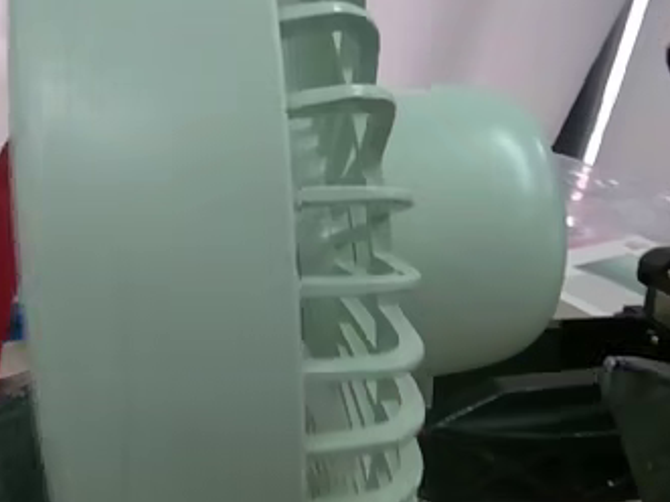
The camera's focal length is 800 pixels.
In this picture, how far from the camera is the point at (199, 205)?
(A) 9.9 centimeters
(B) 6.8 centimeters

B

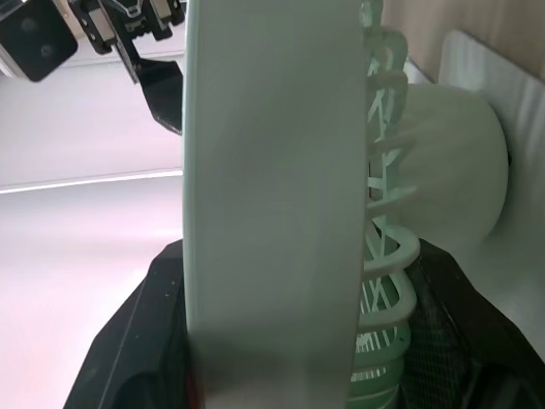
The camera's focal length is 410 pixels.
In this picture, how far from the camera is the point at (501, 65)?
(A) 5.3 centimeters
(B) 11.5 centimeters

B

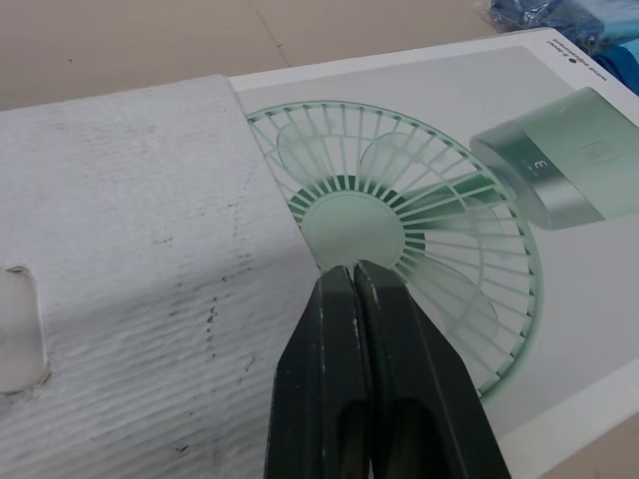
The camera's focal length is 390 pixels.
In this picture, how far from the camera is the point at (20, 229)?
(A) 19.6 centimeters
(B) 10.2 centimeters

B

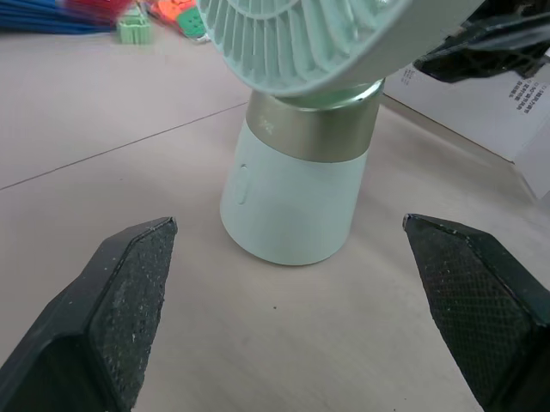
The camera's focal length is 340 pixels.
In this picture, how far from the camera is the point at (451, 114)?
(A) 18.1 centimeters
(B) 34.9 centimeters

B

